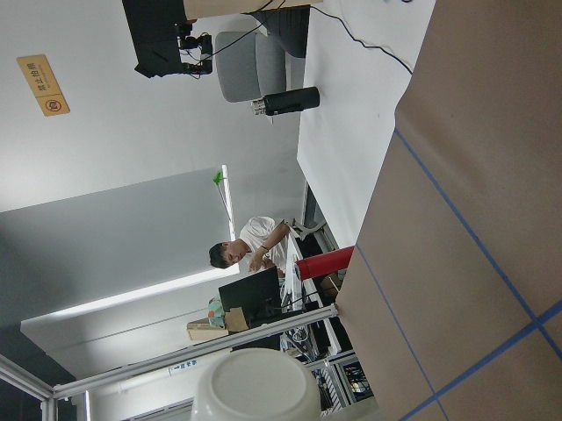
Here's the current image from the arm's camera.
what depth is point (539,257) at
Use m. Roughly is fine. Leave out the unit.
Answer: 0.51
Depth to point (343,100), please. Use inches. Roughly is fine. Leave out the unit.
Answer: 47
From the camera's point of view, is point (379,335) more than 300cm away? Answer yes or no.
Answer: No
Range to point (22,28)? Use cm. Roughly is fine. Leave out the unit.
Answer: 215
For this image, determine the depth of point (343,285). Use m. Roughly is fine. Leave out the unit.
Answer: 1.26
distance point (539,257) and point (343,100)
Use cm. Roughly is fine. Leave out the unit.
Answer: 79
